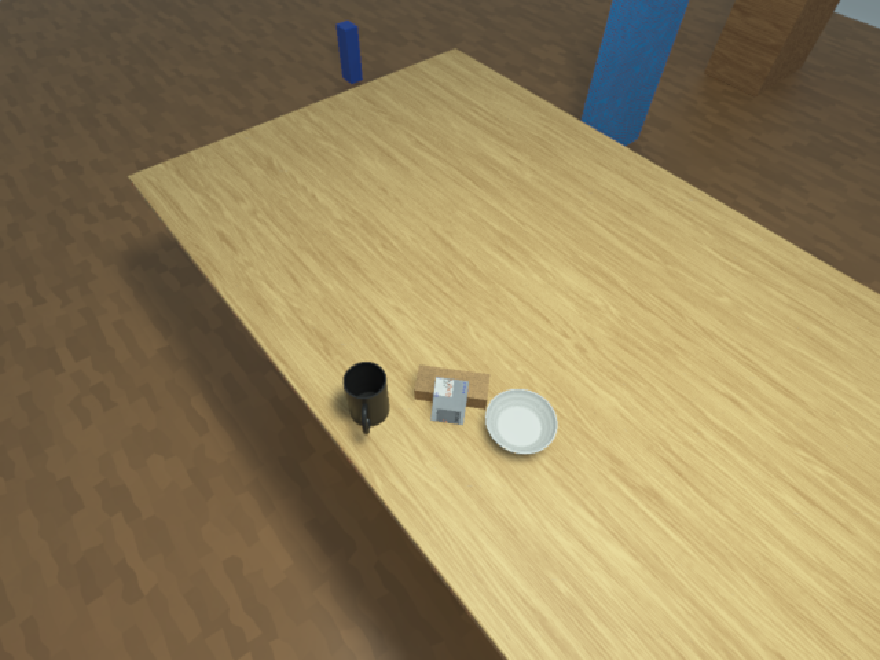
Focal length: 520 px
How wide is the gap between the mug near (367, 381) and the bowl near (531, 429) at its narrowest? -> about 7 inches
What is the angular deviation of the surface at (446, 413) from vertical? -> about 45 degrees
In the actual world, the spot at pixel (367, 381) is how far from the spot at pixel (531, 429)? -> about 12 inches
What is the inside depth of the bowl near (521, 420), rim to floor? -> about 1 inch
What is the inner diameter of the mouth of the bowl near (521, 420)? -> about 5 inches
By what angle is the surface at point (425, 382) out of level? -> about 0 degrees
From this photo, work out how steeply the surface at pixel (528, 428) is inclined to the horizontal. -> about 0 degrees
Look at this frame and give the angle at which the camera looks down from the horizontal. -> about 53 degrees
